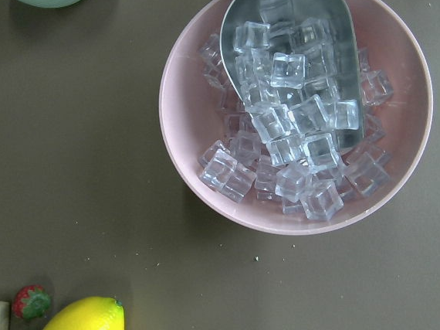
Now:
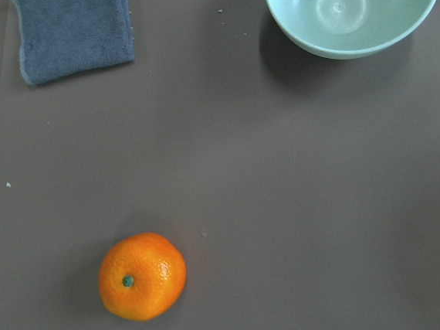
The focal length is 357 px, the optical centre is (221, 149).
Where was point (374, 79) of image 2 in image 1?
[88, 27]
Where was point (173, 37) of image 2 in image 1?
out of view
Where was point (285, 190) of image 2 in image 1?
[16, 115]
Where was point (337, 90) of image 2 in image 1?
[61, 36]
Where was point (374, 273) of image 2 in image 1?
[75, 177]
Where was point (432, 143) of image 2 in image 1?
[125, 74]
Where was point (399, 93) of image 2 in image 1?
[105, 37]
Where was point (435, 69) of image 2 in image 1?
[131, 18]
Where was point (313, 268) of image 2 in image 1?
[31, 176]
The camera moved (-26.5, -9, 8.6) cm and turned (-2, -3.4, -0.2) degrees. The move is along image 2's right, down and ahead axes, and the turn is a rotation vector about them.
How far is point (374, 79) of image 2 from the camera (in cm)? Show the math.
Same point in image 1: (88, 27)
Lens distortion: small
Corrected for the turn = (88, 27) rotated by (2, 3.4, 0.2) degrees = (111, 15)
Parallax in x = 111 − 374 = -263 px
Pixels from centre = 111 − 221 = -110 px
Depth = (focal length × move right − pixels from centre × move ahead) ÷ parallax = (357 × (-26.5) − (-110) × 8.6) ÷ (-263) = (-9460.5 − (-946)) ÷ (-263) = -8514.5 ÷ (-263) = 32.4 cm
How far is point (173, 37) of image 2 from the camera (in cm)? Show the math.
Same point in image 1: out of view, so can't triangulate
Depth ≈ 36.5 cm
